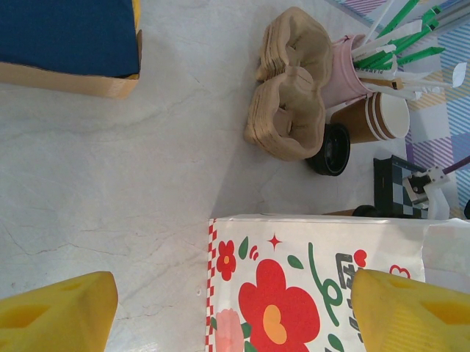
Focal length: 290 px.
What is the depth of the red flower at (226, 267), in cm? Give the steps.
True span: about 4.1 cm
Edge pixels: (226, 244), (226, 280)
Span in pixels = 280 - 244 = 36 px
Distance from the camera = focal length * true span / span in pixels = 290 * 4.1 / 36 = 33.0 cm
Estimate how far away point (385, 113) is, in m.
0.452
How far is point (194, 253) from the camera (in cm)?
36.8
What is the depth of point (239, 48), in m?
0.453
